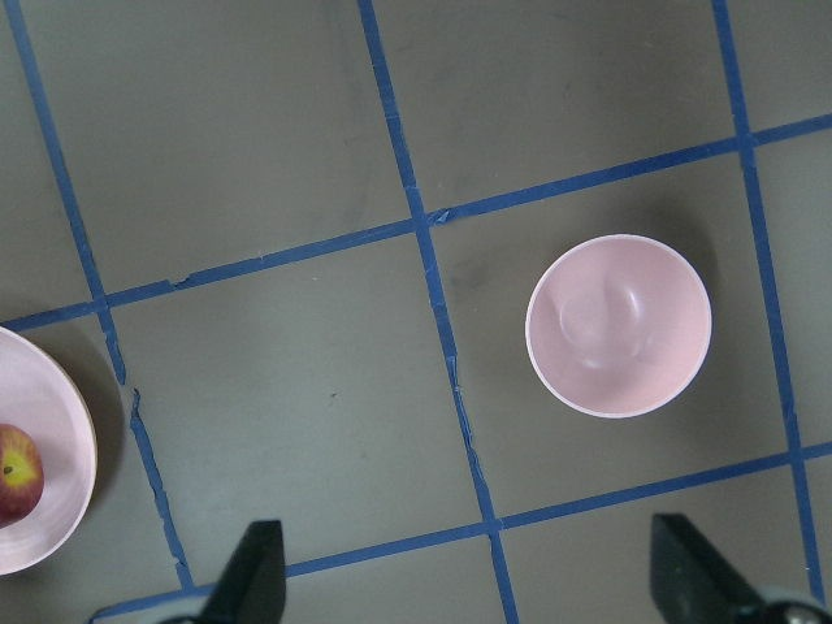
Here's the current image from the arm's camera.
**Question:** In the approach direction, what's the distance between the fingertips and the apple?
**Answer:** Roughly 252mm ahead of the tips.

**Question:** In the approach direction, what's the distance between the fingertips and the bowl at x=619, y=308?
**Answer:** Roughly 279mm ahead of the tips.

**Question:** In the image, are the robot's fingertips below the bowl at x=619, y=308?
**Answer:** Yes.

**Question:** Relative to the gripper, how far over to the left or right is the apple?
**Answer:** My estimate is 293mm to the left.

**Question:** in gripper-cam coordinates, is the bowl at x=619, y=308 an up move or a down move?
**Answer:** That's a move up.

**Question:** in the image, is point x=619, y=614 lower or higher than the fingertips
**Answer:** In the image, point x=619, y=614 appears lower than the fingertips.

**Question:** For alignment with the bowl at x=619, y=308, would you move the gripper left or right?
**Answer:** Right, no doubt.

